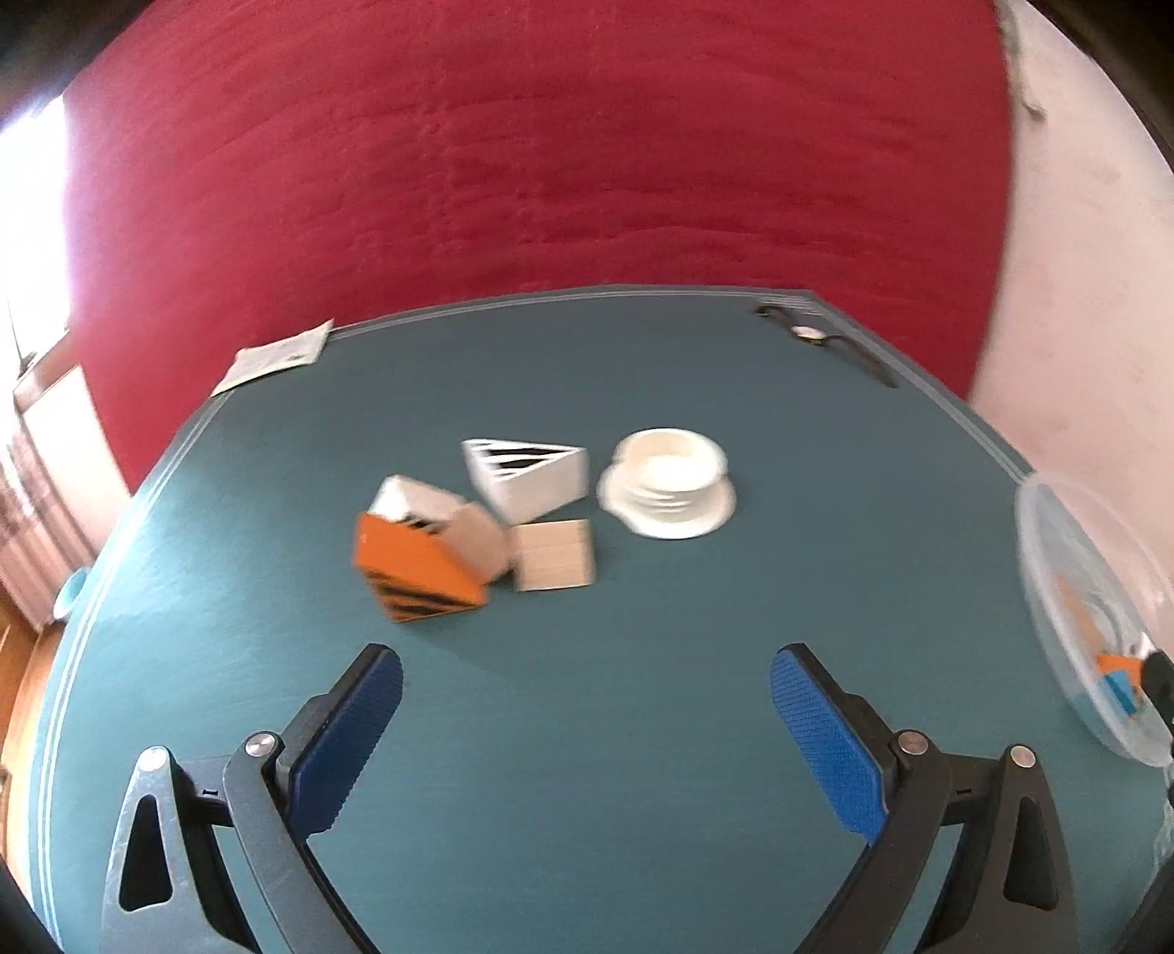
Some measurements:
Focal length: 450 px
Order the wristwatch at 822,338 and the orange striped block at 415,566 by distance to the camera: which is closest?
the orange striped block
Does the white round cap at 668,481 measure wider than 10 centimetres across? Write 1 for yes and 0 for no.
0
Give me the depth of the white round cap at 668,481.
20.6 centimetres
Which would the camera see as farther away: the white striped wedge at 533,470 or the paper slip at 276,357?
the paper slip
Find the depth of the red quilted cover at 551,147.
38.9 centimetres
